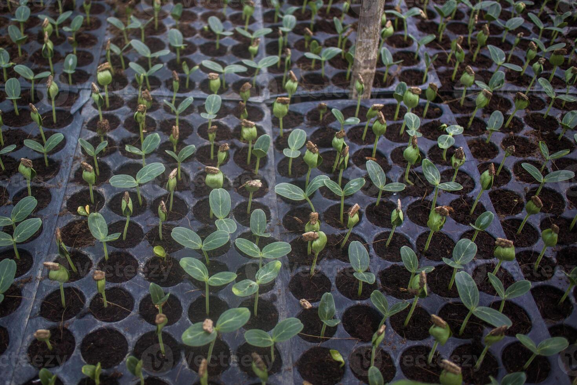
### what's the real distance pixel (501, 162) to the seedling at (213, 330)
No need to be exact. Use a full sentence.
The real-world distance between pixel (501, 162) and the seedling at (213, 330) is approximately 14 inches.

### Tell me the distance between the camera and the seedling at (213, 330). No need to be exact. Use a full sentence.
The seedling at (213, 330) appears at a camera distance of 22 inches.

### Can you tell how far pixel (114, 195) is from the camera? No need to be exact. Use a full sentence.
Pixel (114, 195) has a depth from the camera of 28 inches.

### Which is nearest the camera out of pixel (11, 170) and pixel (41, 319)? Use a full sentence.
Looking at pixel (11, 170) and pixel (41, 319), the camera sits closer to pixel (41, 319).

